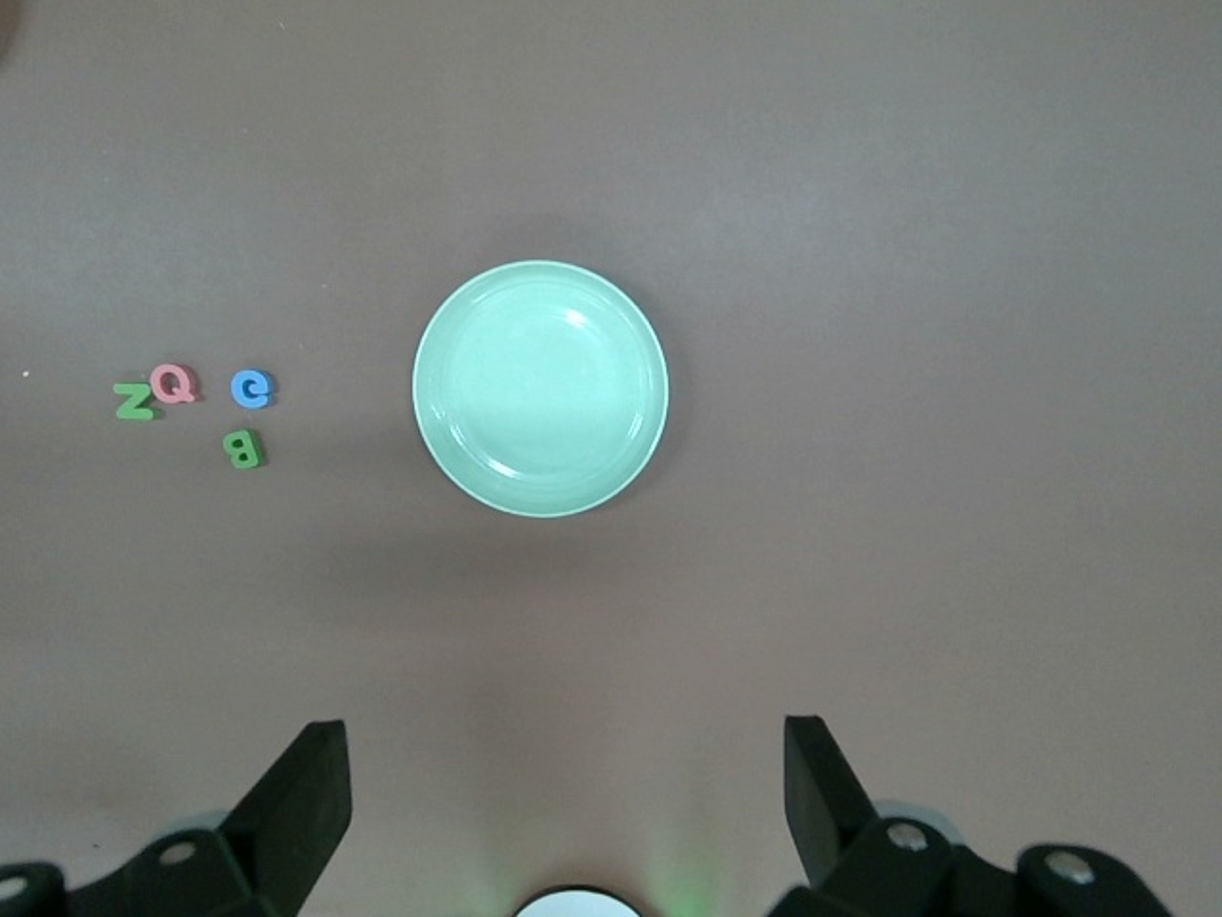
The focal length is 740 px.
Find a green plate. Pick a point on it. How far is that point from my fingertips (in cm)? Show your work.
Where the fingertips would meet: pixel (566, 730), depth ~ 16.4 cm
Green plate: pixel (541, 390), depth ~ 59.2 cm
Ahead = object depth - fingertip depth = 59.2 - 16.4 = 42.8 cm
Right of the fingertips ~ -4.8 cm
Down from the fingertips ~ -11.6 cm
Total distance = sqrt(ahead**2 + right**2 + down**2) = sqrt(42.8**2 + (-4.8)**2 + (-11.6)**2) = 44.6 cm
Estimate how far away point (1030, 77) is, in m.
0.536
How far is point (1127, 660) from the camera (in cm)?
61.8
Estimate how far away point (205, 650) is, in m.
0.650
